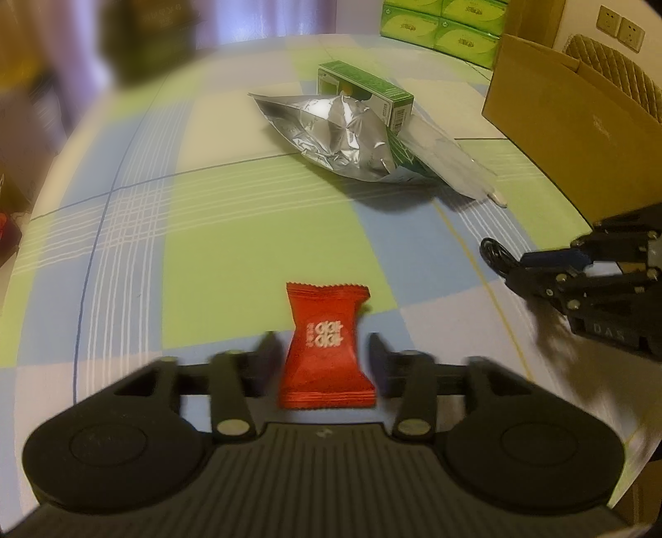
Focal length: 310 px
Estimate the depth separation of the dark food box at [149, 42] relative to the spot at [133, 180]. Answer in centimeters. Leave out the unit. 8.5
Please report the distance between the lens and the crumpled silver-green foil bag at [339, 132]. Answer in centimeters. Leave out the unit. 23.3
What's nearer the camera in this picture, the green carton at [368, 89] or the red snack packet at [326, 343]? red snack packet
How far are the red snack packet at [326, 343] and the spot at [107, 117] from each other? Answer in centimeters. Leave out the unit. 45.3
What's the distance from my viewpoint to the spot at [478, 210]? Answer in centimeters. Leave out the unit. 23.8
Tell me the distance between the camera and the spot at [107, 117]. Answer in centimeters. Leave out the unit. 33.5
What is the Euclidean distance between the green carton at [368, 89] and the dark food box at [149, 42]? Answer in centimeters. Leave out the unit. 38.4
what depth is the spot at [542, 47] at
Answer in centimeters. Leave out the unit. 25.9
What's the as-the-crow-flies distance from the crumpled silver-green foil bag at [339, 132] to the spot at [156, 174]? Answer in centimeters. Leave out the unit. 17.5
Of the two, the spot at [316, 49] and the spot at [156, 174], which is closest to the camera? spot at [156, 174]
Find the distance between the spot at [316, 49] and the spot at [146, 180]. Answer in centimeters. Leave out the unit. 40.3
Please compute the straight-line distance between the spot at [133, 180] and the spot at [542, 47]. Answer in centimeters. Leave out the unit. 52.5
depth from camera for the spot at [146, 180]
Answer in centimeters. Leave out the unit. 25.1
